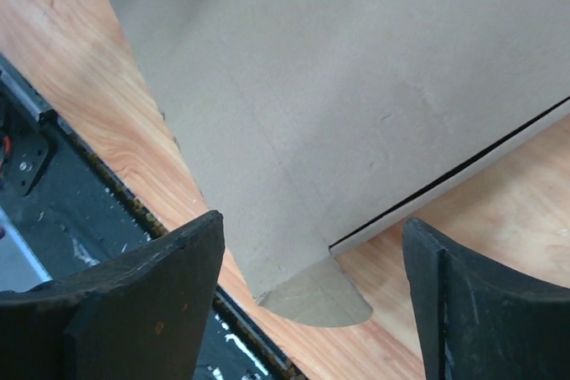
| the cardboard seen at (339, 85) left or right of hand | Right. |
| the cardboard distance to camera | 19cm. |
